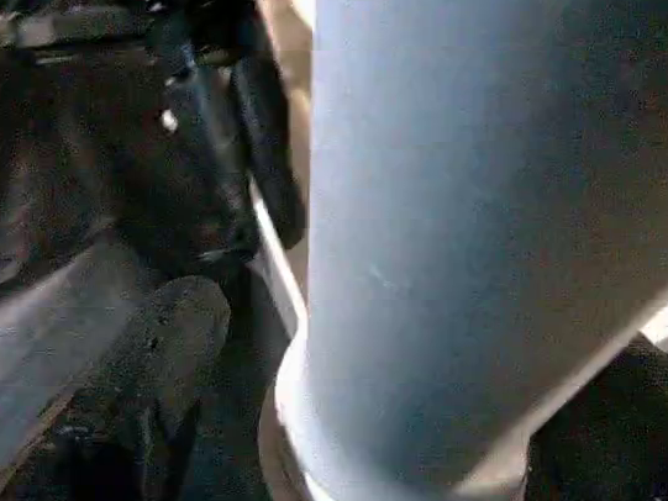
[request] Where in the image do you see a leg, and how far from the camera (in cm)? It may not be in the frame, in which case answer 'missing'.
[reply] (480, 217), 4.4 centimetres
